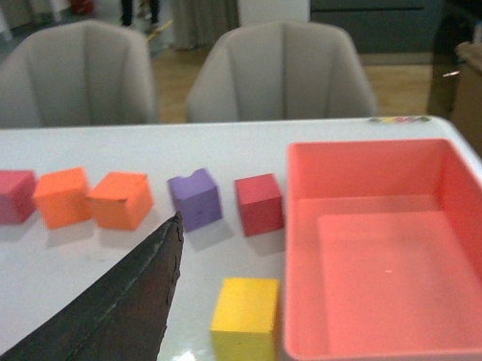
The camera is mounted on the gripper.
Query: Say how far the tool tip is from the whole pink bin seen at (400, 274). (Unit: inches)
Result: 16.7 inches
